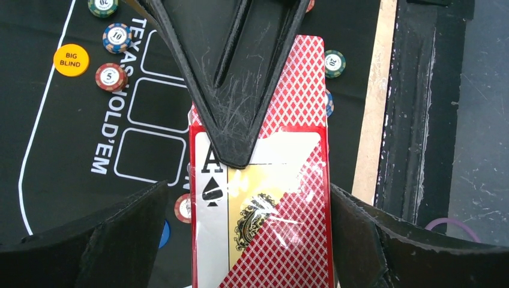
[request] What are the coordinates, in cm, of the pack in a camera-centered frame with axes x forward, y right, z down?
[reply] 11.2, 0.5, 4.1
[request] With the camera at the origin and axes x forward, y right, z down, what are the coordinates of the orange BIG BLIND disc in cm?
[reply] 38.1, -28.0, -12.9
